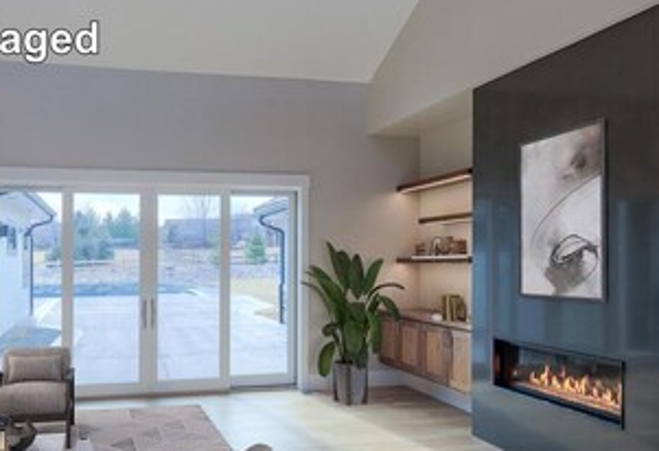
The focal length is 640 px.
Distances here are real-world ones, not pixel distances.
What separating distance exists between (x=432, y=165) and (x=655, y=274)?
4246 mm

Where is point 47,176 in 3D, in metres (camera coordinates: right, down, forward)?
(-3.12, -0.55, 6.76)

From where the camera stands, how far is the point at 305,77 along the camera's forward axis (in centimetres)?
798

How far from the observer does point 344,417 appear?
6.44 meters

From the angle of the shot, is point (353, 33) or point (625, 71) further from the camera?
point (353, 33)

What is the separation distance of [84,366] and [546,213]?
5.03m

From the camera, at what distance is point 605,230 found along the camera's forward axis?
4583mm

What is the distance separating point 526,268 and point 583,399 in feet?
3.53

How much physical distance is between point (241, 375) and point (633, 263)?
474 centimetres

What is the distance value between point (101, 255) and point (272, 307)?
2.21 m

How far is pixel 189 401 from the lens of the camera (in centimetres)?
690

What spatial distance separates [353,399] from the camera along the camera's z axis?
23.3 feet

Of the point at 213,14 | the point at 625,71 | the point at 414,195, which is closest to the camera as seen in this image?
the point at 625,71

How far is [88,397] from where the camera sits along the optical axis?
6.86 meters

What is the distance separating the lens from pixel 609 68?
464 cm

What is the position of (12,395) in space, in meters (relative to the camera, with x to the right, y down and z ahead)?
(-2.62, 1.38, 4.77)

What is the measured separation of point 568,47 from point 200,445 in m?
4.07

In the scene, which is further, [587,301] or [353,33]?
[353,33]

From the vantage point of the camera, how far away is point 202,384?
7.43m

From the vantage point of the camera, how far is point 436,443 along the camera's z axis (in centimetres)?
556

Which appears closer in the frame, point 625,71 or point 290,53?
point 625,71

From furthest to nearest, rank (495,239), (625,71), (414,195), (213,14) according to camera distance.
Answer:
(414,195), (213,14), (495,239), (625,71)

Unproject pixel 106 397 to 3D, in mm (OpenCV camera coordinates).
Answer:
(-2603, 1987, 6921)
